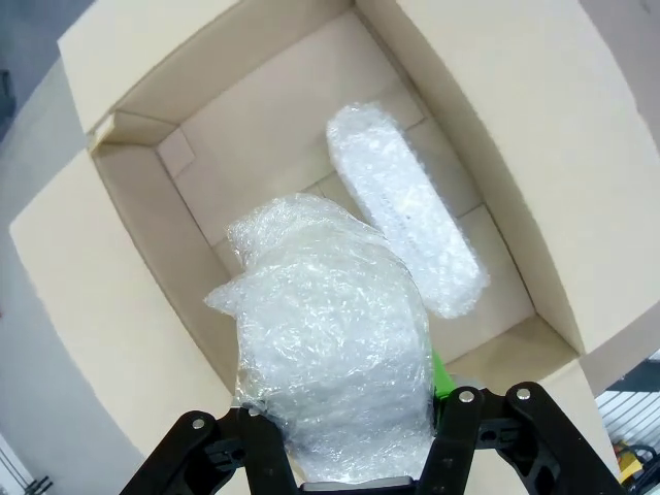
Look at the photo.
Input: Depth to the spot at pixel [552, 353], please.
a: 26.4 cm
b: 12.7 cm
Output: a
Input: Figure out whether the bubble-wrapped clock near [330, 350] or the spot at pixel [466, 356] is nearer the camera.
a: the bubble-wrapped clock near [330, 350]
b: the spot at pixel [466, 356]
Output: a
Input: In this picture, how far from the camera is the spot at pixel [238, 14]?
a: 12.8 cm
b: 22.6 cm
Output: b
Input: Is it the case that the spot at pixel [91, 469] is closer to the camera than the spot at pixel [377, 311]?
a: Yes
b: No
Output: b
Input: Measure the bubble-wrapped clock near [330, 350] to the spot at pixel [466, 356], straight line.
a: 14.6 cm
b: 28.7 cm
Output: b
Input: What's the length of the vector from the spot at pixel [160, 314] to the spot at pixel [377, 311]?
a: 46.1 cm
b: 4.9 cm
c: 21.8 cm
d: 10.3 cm
Output: c
Input: Depth reading at the spot at pixel [160, 314]?
a: 200.8 cm
b: 26.6 cm
c: 102.3 cm
d: 52.1 cm
Output: b
Input: In the actual world, the spot at pixel [552, 353] is how far from the spot at pixel [238, 14]?
a: 57.0 cm
b: 22.6 cm
c: 35.9 cm
d: 90.5 cm
Output: c
